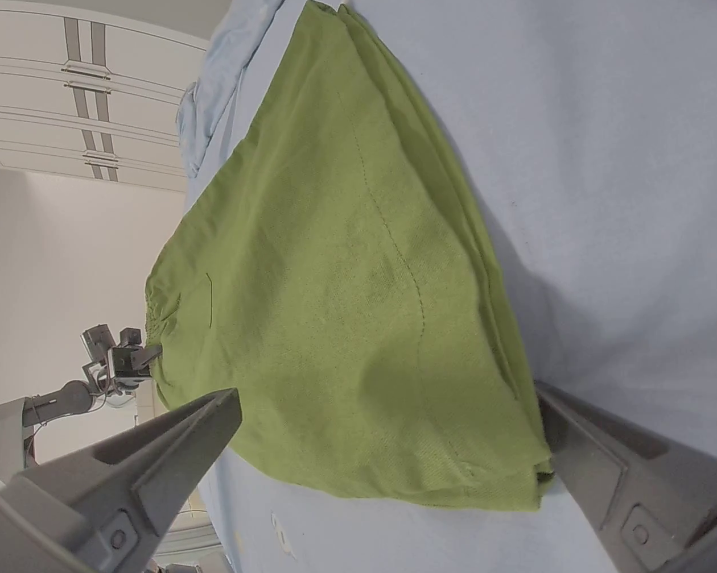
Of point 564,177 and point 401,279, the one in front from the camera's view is point 564,177.
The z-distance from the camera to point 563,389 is 6.3 cm.
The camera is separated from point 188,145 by 75.9 cm.
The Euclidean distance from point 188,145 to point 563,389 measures 100.4 cm.
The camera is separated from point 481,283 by 7.5 cm.
